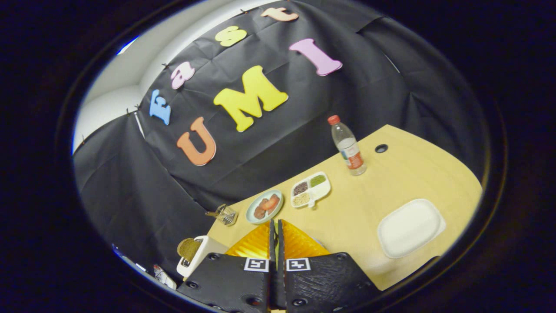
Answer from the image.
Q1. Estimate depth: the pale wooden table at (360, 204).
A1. 12.8 inches or so.

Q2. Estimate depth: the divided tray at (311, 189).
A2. 20.4 inches or so.

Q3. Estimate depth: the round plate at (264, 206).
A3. 23.2 inches or so.

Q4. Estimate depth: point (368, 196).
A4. 13.0 inches or so.

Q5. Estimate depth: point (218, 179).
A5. 35.8 inches or so.

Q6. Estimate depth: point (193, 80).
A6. 25.4 inches or so.

